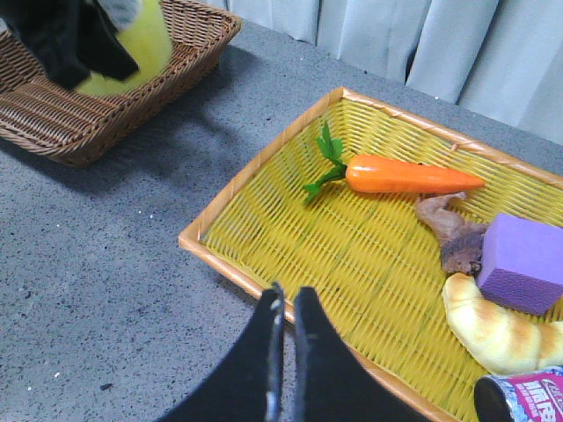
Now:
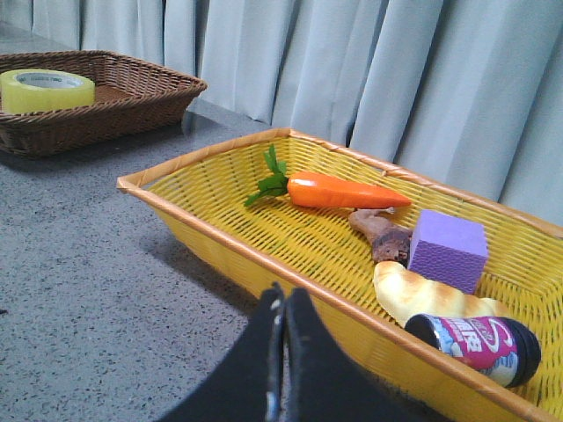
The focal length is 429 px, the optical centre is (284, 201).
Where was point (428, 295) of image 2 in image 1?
[503, 339]
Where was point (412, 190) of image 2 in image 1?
[486, 168]
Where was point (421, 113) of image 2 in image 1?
[500, 33]
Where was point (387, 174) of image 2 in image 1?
[458, 148]
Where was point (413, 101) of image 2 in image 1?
[490, 20]
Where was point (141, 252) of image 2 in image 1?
[212, 286]
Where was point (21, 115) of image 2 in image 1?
[64, 145]
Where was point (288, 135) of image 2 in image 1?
[342, 98]
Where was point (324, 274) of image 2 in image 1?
[391, 289]
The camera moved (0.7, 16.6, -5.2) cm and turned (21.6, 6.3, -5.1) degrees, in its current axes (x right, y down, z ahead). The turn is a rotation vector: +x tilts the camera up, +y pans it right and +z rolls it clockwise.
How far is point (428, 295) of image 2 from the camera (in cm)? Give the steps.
Same point in image 1: (503, 339)
Lens distortion: small
Without the rotation = (503, 339) rotated by (-21.6, -6.3, 5.1) degrees = (466, 561)
Parallax in y = 561 − 295 = 266 px
Pixels from centre = 561 − 201 = 360 px
Depth = (focal length × move down − pixels from centre × move ahead) ÷ parallax = (429 × 16.6 − 360 × (-5.2)) ÷ 266 = (7121.4 − (-1872)) ÷ 266 = 8993.4 ÷ 266 = 33.8 cm
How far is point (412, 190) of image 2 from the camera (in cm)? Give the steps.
Same point in image 1: (486, 168)
Lens distortion: small
Without the rotation = (486, 168) rotated by (-21.6, -6.3, 5.1) degrees = (434, 348)
Parallax in y = 348 − 190 = 158 px
Pixels from centre = 348 − 201 = 147 px
Depth = (focal length × move down − pixels from centre × move ahead) ÷ parallax = (429 × 16.6 − 147 × (-5.2)) ÷ 158 = (7121.4 − (-764.4)) ÷ 158 = 7885.8 ÷ 158 = 49.9 cm
